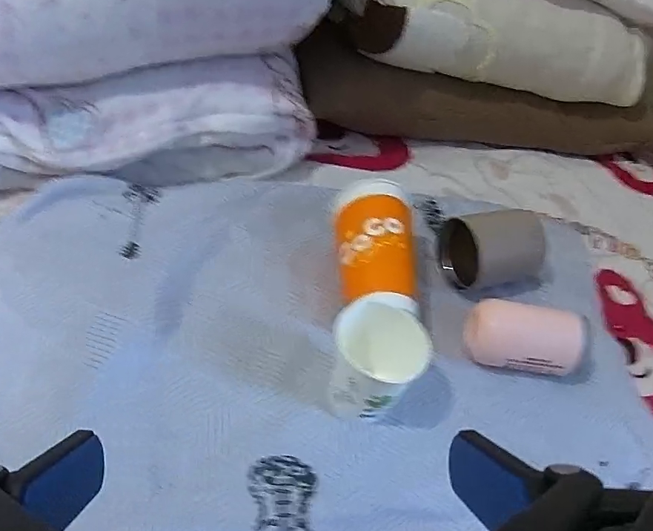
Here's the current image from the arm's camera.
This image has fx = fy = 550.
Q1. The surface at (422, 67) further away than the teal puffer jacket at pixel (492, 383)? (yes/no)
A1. no teal puffer jacket in this image

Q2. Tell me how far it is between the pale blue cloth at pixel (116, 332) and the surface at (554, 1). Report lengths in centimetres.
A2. 70.7cm

